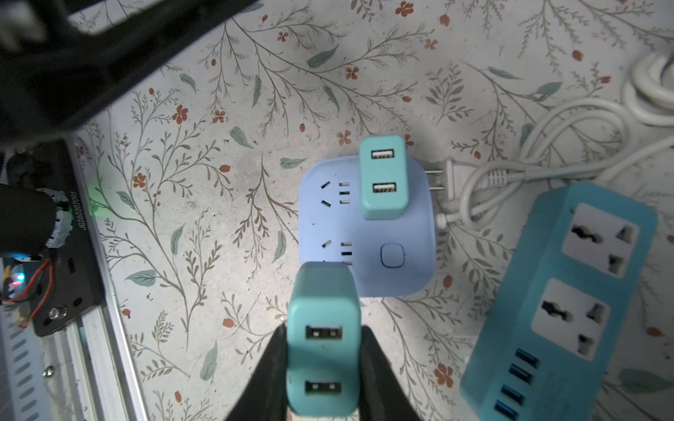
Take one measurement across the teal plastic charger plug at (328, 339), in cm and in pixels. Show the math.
Physical size ~ 2.4 cm
Endpoints: (286, 338), (360, 340)
Size in the image = sqrt((360 - 286)**2 + (340 - 338)**2) = 74 px
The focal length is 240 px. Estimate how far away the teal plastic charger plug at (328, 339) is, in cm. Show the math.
Depth = focal length * physical size / size in the image = 240 * 2.4 / 74 = 7.8 cm
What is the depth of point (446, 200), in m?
0.193
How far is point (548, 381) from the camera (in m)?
0.138
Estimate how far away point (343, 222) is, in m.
0.174
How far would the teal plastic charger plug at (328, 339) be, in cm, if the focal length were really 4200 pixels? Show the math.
Depth = focal length * physical size / size in the image = 4200 * 2.4 / 74 = 136.2 cm
